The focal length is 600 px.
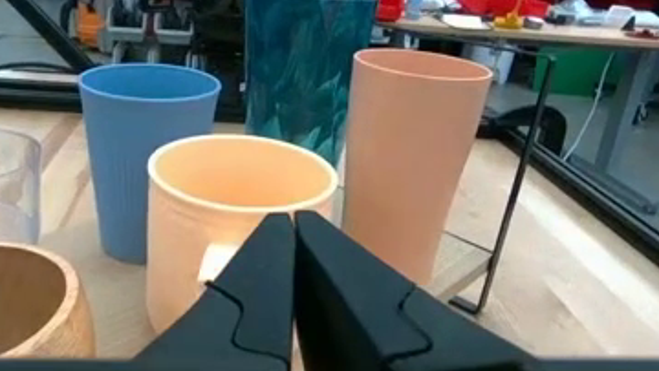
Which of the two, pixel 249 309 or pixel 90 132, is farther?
pixel 90 132

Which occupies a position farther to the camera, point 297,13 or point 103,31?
point 103,31

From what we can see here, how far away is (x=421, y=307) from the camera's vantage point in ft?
0.235

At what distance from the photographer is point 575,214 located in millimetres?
615

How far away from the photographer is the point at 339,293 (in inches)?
2.94

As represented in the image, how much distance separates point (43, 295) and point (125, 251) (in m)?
0.114

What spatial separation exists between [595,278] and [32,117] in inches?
23.87

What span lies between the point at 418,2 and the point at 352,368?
243.6 cm

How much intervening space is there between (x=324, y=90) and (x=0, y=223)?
0.696 ft

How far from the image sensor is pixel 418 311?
71 millimetres

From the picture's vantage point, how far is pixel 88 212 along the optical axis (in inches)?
18.96

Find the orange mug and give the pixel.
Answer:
(238, 223)

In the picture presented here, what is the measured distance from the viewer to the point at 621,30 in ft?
9.032

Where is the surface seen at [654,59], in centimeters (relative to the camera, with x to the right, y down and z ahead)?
(152.7, -61.3, 306.3)

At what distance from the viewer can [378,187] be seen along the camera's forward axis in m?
0.345

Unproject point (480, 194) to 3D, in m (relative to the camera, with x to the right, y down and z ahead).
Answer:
(0.148, 0.008, 0.634)

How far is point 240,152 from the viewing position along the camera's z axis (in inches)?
11.86

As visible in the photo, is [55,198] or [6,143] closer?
[6,143]
